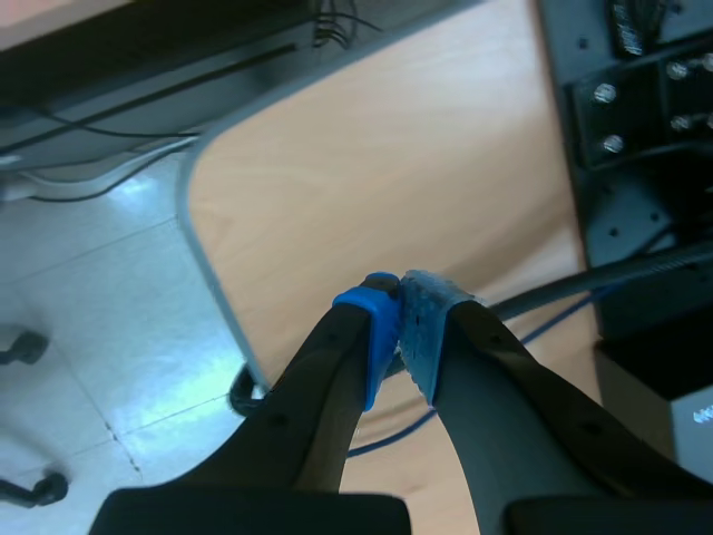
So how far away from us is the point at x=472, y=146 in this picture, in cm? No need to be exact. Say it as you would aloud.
twenty-eight centimetres
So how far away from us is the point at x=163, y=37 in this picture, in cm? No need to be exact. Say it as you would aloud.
thirty-nine centimetres
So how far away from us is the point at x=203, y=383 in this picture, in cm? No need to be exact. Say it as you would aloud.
one hundred eight centimetres
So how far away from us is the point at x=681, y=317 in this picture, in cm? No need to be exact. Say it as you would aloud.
thirty-two centimetres
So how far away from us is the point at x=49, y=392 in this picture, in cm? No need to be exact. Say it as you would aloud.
one hundred five centimetres
